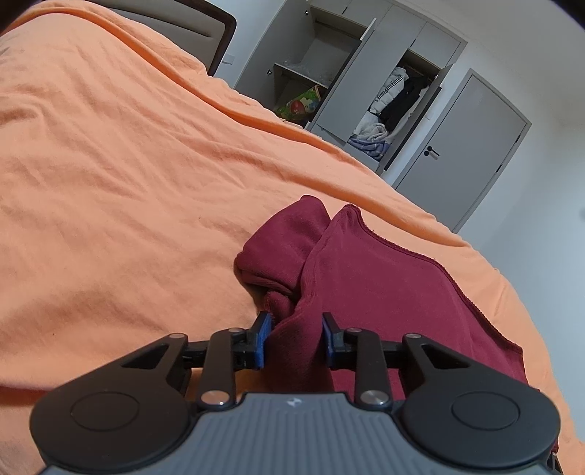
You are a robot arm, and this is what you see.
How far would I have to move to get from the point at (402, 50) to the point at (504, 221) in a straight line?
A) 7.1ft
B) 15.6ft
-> A)
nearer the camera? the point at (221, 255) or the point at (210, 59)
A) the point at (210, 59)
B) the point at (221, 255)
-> B)
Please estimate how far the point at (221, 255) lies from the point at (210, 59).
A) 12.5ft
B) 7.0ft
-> B)
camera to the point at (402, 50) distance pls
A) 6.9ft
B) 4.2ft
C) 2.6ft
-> A)
